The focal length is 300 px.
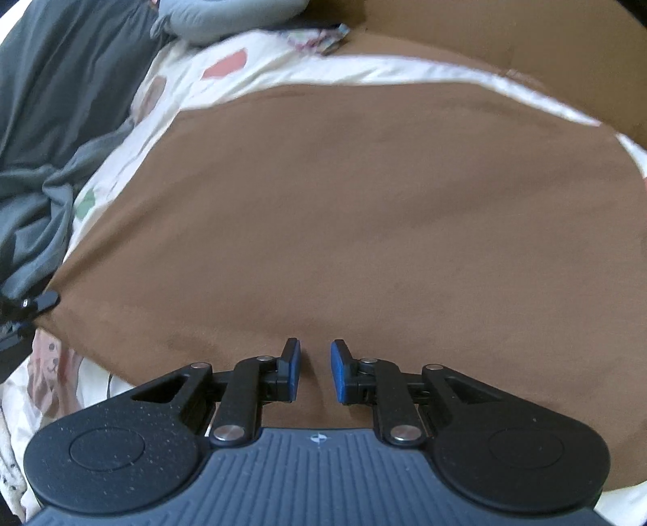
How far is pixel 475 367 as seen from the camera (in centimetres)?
14.8

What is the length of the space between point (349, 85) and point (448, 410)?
313 millimetres

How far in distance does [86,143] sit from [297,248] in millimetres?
541

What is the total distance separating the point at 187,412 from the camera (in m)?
0.063

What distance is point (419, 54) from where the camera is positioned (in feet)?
1.196

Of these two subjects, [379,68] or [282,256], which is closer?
[282,256]

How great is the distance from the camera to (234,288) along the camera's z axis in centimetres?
21.1

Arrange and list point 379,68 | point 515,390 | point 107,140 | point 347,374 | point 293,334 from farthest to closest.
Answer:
1. point 107,140
2. point 379,68
3. point 293,334
4. point 515,390
5. point 347,374

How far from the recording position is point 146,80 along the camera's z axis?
0.407 metres

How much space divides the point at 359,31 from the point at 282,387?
2.106 feet

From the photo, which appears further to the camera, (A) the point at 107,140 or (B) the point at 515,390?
(A) the point at 107,140

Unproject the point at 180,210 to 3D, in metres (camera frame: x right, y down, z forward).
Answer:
(-0.137, -0.064, 0.263)

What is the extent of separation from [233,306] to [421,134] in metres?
0.202

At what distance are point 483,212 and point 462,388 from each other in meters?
0.149

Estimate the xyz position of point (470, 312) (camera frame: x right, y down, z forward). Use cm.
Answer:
(8.7, 2.1, 16.2)

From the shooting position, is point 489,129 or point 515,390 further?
point 489,129

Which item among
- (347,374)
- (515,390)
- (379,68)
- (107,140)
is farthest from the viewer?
(107,140)

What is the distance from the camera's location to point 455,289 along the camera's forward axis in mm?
170

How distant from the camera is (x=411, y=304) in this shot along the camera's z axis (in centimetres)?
17.5

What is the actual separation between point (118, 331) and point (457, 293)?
26.5cm

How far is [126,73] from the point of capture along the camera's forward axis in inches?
15.08

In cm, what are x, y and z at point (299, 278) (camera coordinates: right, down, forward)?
(-1.6, 0.1, 20.1)

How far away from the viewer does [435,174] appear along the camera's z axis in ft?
0.679
